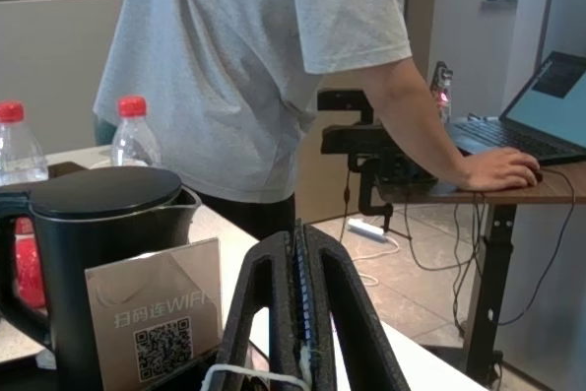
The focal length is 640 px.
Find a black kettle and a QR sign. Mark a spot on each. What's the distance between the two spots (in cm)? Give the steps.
Black kettle: at (110, 215), depth ≈ 45.2 cm
QR sign: at (163, 343), depth ≈ 48.8 cm
Gap in the image plane ≈ 10.0 cm
Depth gap = 48.8 - 45.2 = 3.6 cm
Total distance = √(gap in the image plane² + depth gap²) = √(10.0² + 3.6²) = 10.6 cm
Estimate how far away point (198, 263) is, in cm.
47.1
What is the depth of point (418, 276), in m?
2.477
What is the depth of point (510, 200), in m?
1.103
